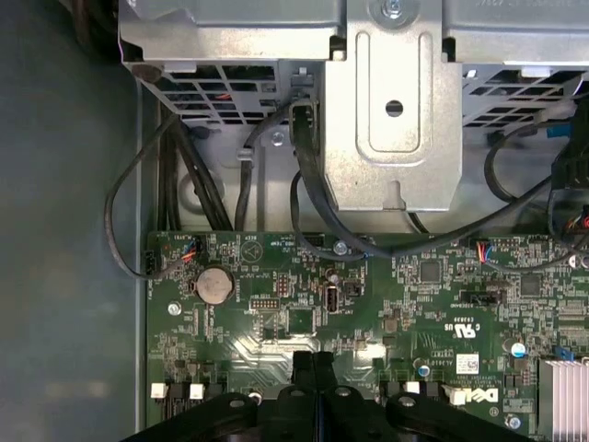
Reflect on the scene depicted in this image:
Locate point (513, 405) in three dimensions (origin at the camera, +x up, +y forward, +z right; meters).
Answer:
(-0.104, 0.208, 0.128)

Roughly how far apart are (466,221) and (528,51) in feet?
0.37

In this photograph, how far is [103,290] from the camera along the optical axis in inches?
6.57

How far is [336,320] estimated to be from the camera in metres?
0.21

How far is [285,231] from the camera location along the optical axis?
0.727 ft

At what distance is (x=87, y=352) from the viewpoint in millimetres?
154

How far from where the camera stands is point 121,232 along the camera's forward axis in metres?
0.18

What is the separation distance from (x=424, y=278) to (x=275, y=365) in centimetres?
9.9

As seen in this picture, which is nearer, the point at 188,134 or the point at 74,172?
the point at 74,172

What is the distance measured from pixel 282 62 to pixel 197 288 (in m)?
0.13

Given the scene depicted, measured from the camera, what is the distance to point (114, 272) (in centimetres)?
17.7

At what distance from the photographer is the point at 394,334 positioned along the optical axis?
20.8 centimetres

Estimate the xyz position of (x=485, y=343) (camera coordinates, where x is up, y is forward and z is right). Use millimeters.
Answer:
(-68, 208, 111)

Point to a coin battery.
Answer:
(214,284)

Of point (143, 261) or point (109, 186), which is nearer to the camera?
point (109, 186)

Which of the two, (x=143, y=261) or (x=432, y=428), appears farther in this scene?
(x=143, y=261)

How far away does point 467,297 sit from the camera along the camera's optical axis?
0.678 feet

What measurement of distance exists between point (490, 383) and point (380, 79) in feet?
0.60
